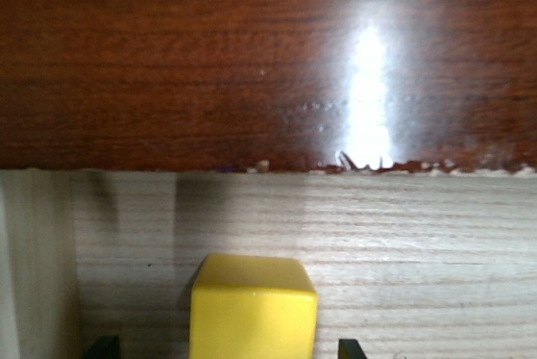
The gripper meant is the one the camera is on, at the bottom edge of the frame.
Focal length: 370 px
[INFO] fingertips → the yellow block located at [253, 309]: 3 centimetres
